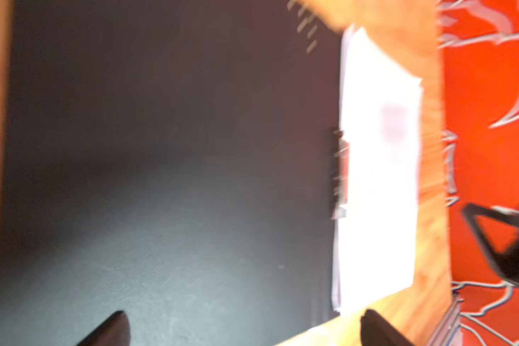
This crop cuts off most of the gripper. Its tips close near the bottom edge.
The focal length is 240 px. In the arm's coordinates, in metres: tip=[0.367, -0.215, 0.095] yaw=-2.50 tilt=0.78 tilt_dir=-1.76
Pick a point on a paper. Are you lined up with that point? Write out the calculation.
Paper: at (380, 92)
Going straight down, the gripper lands at: (169, 271)
Error right in the picture: about 0.293 m
Error up in the picture: about 0.180 m
Picture right, in the arm's axes = (cos(yaw), sin(yaw)) = (cos(-2.50), sin(-2.50)) = (-0.801, -0.598)
Picture up, in the arm's axes = (-sin(yaw), cos(yaw)) = (0.598, -0.801)
Move = error right * picture right + error up * picture up = 0.293 * (-0.801, -0.598) + 0.180 * (0.598, -0.801) = (-0.127, -0.319) m
Goal = tip + move = (0.367, -0.215) + (-0.127, -0.319) = (0.240, -0.534) m
Length of the move = sqrt((-0.127)^2 + (-0.319)^2) = 0.343 m
Lined up (within 0.02 m)? 0.343 >= 0.02, so no
